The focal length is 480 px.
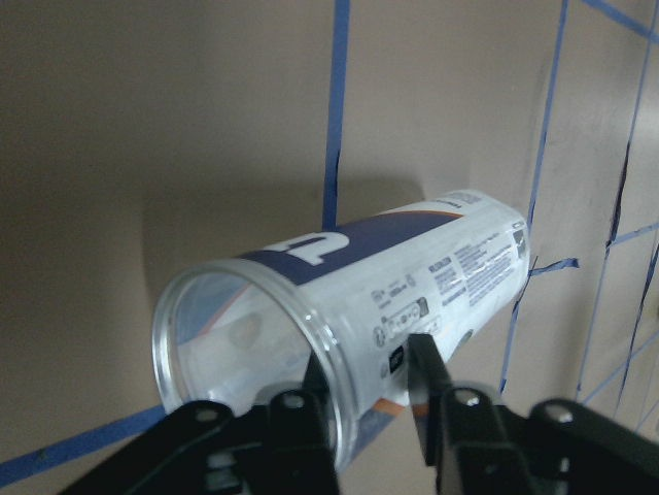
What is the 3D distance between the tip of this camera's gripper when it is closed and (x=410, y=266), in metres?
0.038

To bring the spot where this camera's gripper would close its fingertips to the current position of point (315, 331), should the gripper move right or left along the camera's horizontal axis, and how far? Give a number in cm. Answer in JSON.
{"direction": "left", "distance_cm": 1.8}

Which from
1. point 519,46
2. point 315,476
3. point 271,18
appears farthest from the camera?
point 519,46

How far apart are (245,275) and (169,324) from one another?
44 millimetres

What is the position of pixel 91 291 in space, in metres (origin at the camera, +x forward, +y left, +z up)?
(0.182, 0.093, -0.017)

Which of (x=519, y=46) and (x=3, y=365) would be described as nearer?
(x=3, y=365)

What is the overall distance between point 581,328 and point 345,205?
0.474 m

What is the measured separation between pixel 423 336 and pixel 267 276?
0.170 feet

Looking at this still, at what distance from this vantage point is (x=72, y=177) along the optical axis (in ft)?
0.552

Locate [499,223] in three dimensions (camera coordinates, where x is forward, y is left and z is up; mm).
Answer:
(240, -80, 11)

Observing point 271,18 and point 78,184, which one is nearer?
point 78,184

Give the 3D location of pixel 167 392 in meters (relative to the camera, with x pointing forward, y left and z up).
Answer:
(0.175, 0.062, -0.053)

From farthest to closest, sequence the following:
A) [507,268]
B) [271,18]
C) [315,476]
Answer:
[507,268] → [271,18] → [315,476]

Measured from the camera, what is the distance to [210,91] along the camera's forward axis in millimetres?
196

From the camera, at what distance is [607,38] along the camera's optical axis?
0.457 m

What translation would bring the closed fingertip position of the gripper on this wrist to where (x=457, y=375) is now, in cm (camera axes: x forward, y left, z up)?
(24.5, -8.9, -7.0)

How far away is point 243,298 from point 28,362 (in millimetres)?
79

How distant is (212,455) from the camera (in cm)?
9.6

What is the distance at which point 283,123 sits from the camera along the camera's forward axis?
0.225m

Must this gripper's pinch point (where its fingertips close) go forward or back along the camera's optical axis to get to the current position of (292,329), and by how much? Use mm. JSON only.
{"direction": "forward", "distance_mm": 39}

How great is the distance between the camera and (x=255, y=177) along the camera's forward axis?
22.1 centimetres

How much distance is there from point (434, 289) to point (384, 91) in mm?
134

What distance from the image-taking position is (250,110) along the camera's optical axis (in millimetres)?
211

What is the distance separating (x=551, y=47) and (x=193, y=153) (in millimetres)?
320

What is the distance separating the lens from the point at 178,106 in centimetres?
18.9

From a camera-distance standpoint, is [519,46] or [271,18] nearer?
[271,18]

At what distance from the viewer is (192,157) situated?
0.197m
